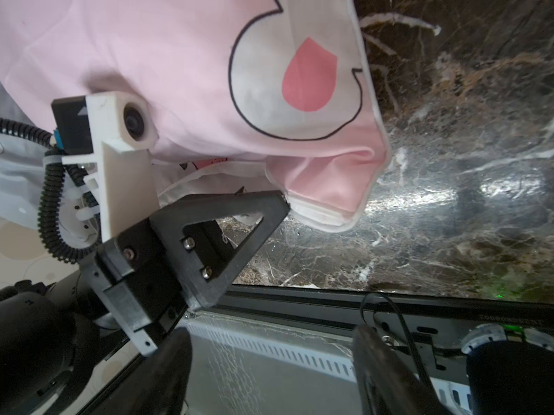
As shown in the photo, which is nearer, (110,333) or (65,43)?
(65,43)

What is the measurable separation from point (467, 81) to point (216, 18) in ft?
0.495

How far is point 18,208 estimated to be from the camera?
1.101 feet

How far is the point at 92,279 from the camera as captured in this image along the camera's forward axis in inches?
4.82

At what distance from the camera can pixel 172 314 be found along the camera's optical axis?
0.475ft

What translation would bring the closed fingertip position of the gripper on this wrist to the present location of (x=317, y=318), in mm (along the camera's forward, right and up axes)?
(193, 52, -77)

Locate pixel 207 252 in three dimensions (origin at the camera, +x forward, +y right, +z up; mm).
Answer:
(157, -47, -29)

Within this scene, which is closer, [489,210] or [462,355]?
[489,210]

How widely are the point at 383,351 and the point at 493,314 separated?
17.7 cm

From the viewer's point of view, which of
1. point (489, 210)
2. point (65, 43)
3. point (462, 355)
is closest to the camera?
point (65, 43)

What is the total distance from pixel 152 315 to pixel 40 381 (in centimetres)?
8.1

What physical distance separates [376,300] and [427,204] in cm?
10.5

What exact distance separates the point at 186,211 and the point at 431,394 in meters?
0.131

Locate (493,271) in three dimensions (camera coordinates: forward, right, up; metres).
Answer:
(0.179, 0.161, -0.044)

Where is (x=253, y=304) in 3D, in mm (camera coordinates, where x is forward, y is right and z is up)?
(346, -35, -135)

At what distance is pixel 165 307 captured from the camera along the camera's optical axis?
140 mm

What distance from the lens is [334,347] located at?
28.8 centimetres

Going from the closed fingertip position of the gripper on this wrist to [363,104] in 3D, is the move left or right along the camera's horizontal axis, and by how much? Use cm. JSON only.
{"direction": "right", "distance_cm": 5.4}

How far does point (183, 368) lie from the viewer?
8.7cm

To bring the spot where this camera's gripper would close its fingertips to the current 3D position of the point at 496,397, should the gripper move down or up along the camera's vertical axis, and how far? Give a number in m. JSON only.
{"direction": "down", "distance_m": 0.063}

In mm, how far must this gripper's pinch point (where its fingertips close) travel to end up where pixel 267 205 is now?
72

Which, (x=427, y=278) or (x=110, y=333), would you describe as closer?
(x=110, y=333)

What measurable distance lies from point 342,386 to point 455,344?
0.567 feet

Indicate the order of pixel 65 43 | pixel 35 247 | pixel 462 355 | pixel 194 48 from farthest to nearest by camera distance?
pixel 35 247 > pixel 462 355 > pixel 65 43 > pixel 194 48

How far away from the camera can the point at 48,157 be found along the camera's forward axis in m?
0.145

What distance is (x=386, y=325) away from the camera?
227 millimetres

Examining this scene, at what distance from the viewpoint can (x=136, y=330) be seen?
0.421ft
